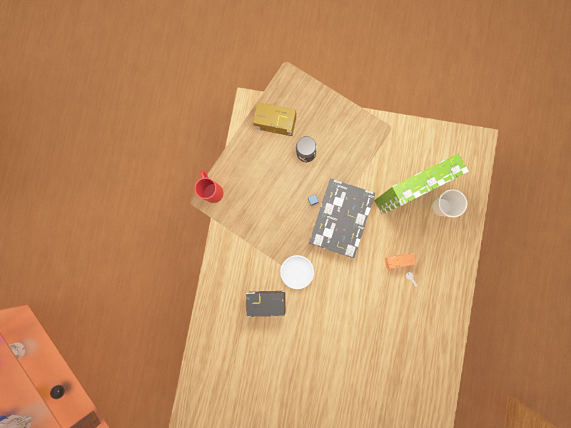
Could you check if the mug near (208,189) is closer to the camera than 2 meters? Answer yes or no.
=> yes
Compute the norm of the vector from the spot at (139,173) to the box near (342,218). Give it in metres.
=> 1.28 meters
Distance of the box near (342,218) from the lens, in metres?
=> 1.32 meters, roughly.
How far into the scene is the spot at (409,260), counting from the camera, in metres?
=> That's 1.31 meters.
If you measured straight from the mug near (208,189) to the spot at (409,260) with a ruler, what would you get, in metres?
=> They're about 0.69 meters apart.
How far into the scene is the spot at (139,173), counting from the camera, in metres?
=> The depth is 2.17 meters.
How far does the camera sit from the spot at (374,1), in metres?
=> Maybe 2.18 meters.
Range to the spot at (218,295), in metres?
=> Roughly 1.38 meters.
